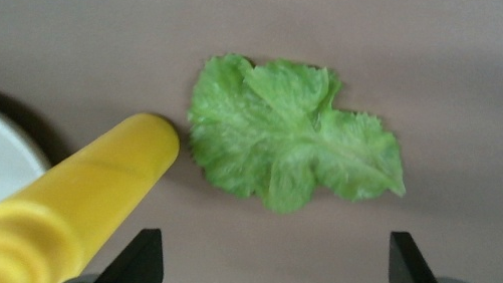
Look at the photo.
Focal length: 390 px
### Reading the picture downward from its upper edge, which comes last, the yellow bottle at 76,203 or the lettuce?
the yellow bottle

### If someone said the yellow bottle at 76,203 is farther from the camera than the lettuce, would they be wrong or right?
wrong

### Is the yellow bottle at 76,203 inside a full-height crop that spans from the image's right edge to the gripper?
no

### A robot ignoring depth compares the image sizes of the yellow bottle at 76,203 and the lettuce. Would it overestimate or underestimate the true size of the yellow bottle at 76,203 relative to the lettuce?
overestimate

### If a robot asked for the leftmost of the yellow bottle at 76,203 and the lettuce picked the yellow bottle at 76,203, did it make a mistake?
no

